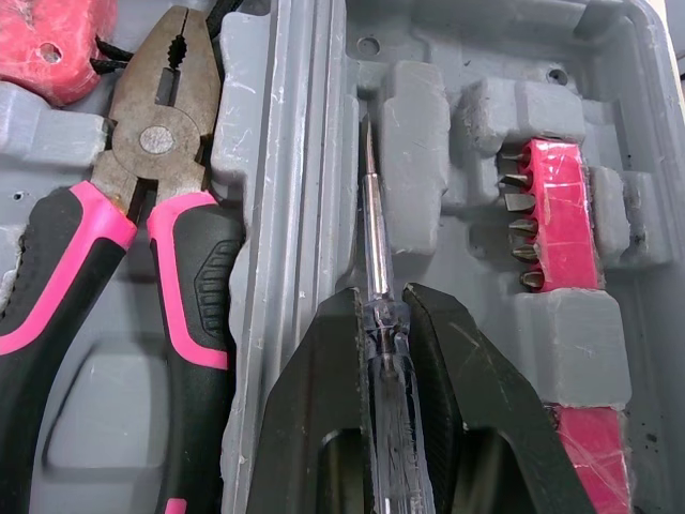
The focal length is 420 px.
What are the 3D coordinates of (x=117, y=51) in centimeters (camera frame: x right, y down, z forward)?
(-6.5, -6.0, 11.8)

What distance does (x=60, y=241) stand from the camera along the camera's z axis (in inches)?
3.71

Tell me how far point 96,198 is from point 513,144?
116 mm

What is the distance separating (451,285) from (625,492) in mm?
66

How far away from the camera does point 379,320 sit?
0.095 m

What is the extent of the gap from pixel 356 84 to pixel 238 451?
0.353 ft

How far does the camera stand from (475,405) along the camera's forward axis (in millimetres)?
62

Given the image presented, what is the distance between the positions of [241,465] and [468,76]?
0.138 m

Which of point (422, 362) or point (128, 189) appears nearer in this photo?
point (422, 362)

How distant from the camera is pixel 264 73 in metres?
0.118

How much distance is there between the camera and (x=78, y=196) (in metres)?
0.097

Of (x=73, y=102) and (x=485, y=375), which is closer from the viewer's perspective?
(x=485, y=375)

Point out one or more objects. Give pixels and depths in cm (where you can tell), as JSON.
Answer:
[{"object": "pink bit holder", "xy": [552, 213], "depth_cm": 12.1}, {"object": "pliers", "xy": [150, 182], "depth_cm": 10.6}, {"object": "clear-handled screwdriver", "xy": [371, 213]}]

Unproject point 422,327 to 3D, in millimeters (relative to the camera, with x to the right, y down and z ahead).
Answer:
(15, 13, 82)

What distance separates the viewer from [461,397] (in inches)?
2.49

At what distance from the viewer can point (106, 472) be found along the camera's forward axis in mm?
99

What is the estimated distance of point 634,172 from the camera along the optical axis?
13.2 cm
